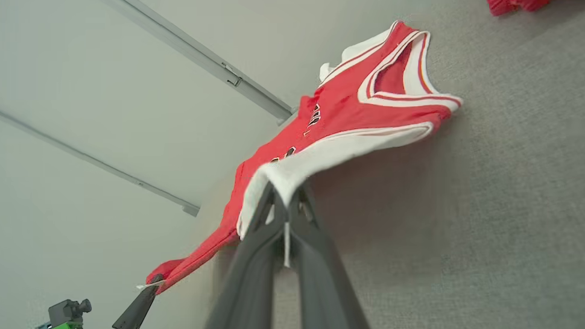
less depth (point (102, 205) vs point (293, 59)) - Point (293, 59)
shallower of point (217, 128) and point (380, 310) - Point (380, 310)
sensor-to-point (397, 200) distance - 9.1 in
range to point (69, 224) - 48.4 in
